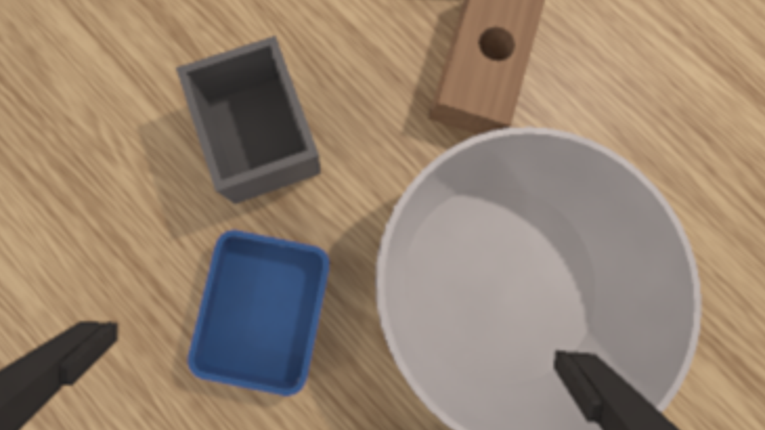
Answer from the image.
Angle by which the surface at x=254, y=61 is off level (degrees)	89
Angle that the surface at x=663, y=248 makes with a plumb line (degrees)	4
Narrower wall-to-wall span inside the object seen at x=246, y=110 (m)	0.059
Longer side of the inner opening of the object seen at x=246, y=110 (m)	0.078
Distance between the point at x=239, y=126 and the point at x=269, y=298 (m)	0.133
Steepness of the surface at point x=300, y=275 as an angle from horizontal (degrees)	0
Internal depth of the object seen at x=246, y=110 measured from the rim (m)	0.060
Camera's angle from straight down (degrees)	9
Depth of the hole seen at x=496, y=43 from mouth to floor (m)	0.036
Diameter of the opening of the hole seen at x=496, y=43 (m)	0.028
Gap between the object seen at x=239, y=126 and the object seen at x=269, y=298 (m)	0.022
